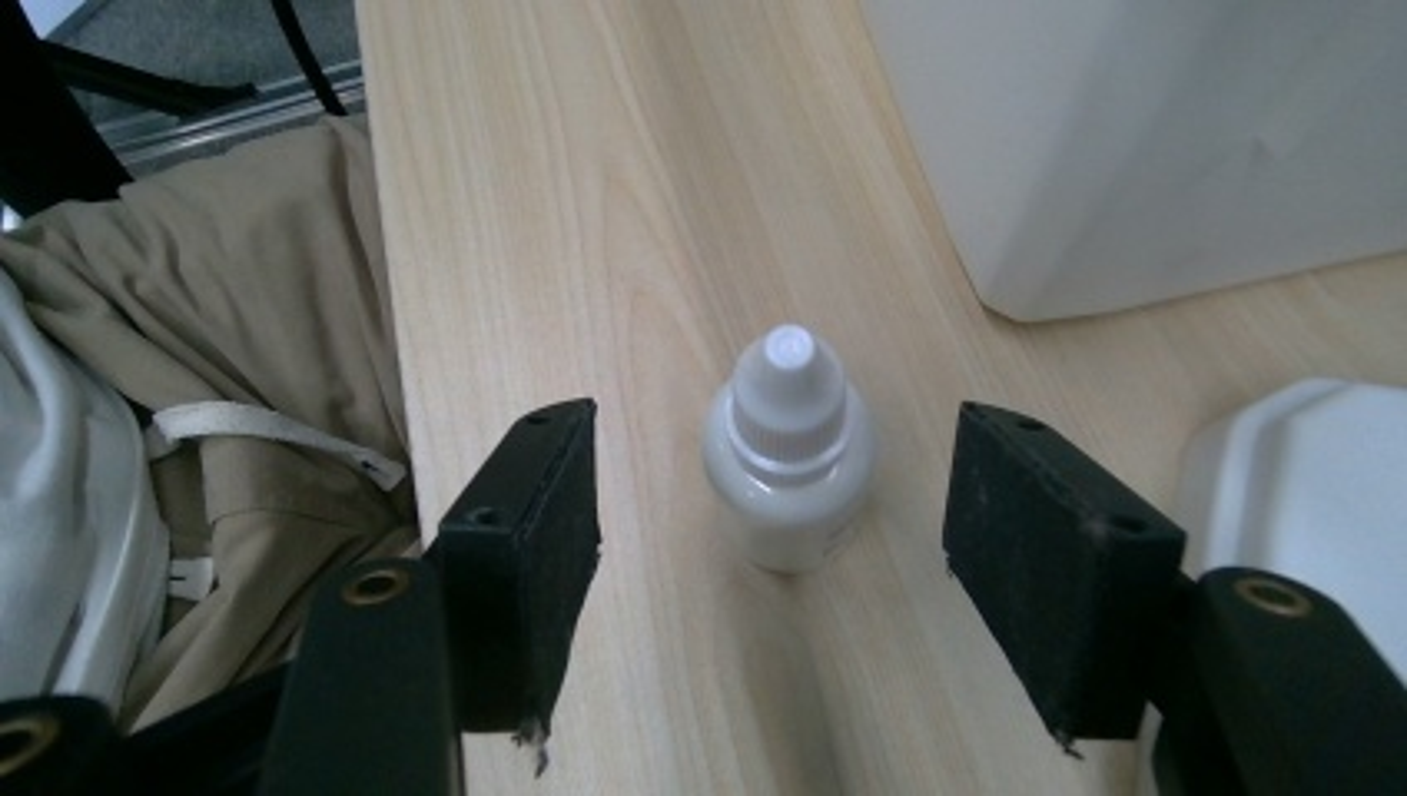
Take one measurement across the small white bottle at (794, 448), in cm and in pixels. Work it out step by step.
Physical span ≈ 2.7 cm
Edge pixels: (714, 480), (866, 421)
Span in pixels = √((866 - 714)² + (480 - 421)²) = 163 px
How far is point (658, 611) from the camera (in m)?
0.166
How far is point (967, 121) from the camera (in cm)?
15.8
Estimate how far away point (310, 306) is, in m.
0.306
